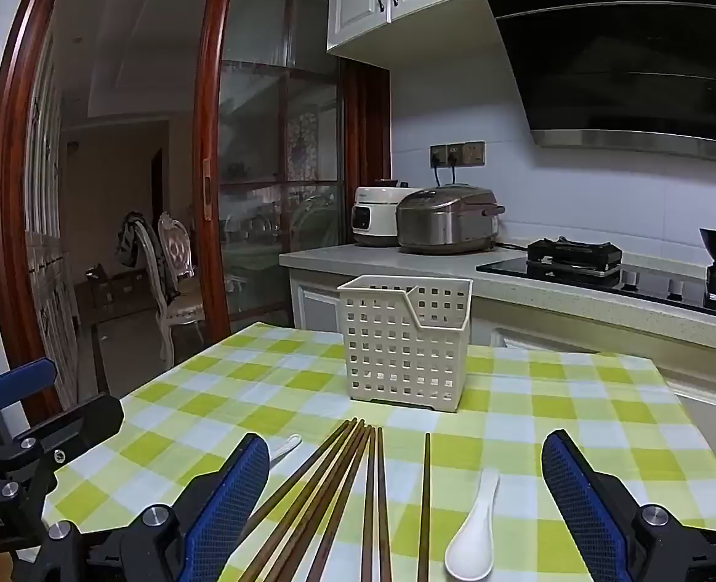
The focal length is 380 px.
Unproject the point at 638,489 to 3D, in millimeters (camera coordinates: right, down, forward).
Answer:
(259, 180, 247)

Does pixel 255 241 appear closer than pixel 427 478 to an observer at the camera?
No

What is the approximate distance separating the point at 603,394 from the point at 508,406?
0.487 ft

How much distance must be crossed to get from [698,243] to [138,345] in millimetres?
3864

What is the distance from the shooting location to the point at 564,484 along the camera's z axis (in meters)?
0.085

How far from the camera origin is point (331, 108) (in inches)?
63.42

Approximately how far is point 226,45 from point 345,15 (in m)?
0.471

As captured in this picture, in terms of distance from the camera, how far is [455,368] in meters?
0.414

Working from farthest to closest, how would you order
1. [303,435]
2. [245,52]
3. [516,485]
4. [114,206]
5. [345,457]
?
[114,206] > [245,52] > [303,435] > [345,457] > [516,485]

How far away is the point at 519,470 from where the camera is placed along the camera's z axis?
12.23 inches

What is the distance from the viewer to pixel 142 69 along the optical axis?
3384 mm

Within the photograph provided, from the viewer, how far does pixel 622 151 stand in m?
0.925

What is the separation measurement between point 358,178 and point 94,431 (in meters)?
1.682

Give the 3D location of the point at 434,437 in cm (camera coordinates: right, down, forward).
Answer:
(8.1, 15.8, 38.5)

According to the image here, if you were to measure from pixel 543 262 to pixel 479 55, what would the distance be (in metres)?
0.936

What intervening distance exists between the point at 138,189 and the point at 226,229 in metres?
4.432

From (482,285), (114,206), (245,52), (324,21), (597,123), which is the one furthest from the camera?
(114,206)

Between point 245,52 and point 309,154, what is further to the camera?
point 309,154

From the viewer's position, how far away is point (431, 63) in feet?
4.625

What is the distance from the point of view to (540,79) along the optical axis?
2.980 feet

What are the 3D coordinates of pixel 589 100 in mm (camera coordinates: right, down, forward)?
(631, -577, 845)

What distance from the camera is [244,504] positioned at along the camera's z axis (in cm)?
9.4

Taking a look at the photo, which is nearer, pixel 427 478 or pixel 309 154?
pixel 427 478
